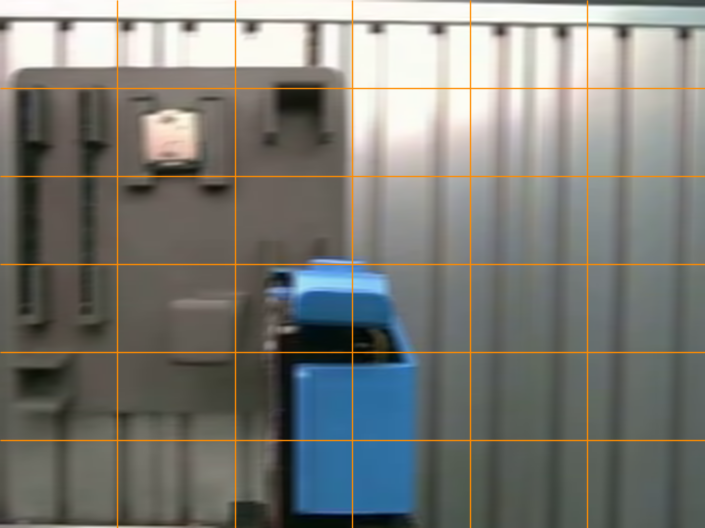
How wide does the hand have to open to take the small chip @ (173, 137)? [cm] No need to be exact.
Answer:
3
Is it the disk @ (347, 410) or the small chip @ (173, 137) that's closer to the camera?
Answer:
disk
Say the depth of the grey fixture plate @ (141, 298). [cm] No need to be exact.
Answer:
46
